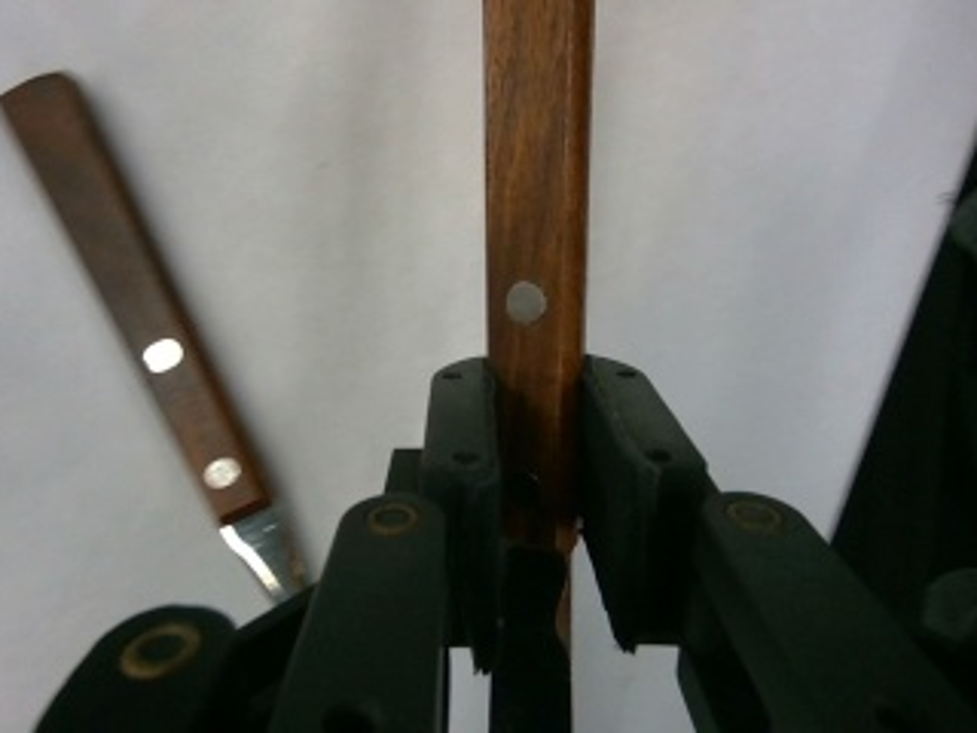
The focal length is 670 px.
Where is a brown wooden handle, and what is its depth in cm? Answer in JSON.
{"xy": [44, 108], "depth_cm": 13.2}
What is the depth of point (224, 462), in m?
0.138
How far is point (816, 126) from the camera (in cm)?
15.9
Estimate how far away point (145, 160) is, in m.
0.143
